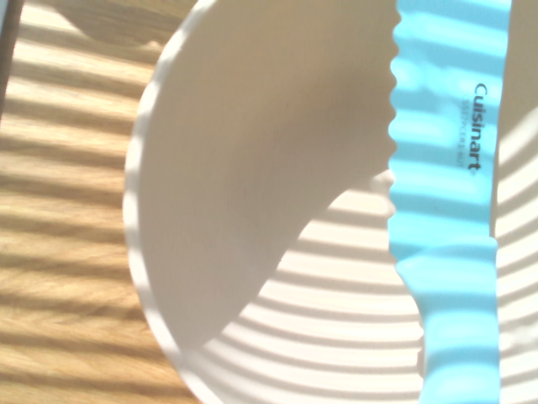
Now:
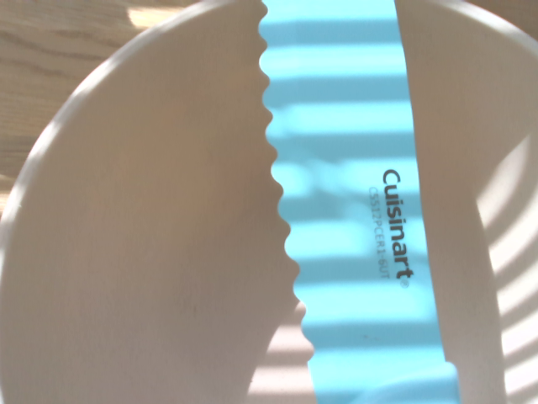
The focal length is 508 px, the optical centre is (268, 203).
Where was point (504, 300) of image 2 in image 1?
[504, 227]
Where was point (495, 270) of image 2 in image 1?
[501, 202]
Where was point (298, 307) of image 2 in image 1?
[328, 208]
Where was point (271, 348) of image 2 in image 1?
[300, 238]
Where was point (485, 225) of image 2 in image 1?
[501, 163]
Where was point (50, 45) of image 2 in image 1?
out of view
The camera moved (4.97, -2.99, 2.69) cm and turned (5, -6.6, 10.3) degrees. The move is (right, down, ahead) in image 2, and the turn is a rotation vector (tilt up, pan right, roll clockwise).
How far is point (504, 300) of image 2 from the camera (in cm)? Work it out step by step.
Same point in image 1: (504, 227)
Lens distortion: small
Corrected for the turn = (504, 227) rotated by (-5, 6.6, -10.3) degrees = (585, 223)
Shift in x = 585 - 504 = 81 px
Pixels from centre = 585 - 268 = 317 px
Depth = (focal length × move right - pixels from centre × move ahead) / shift = (508 × 4.97 - 317 × 2.69) / 81 = (2524.76 - 852.73) / 81 = 1672.03 / 81 = 20.6 cm
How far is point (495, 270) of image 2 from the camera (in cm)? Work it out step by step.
Same point in image 1: (501, 202)
Lens distortion: small
Corrected for the turn = (501, 202) rotated by (-5, 6.6, -10.3) degrees = (576, 198)
Shift in x = 576 - 495 = 81 px
Pixels from centre = 576 - 268 = 308 px
Depth = (focal length × move right - pixels from centre × move ahead) / shift = (508 × 4.97 - 308 × 2.69) / 81 = (2524.76 - 828.52) / 81 = 1696.24 / 81 = 20.9 cm
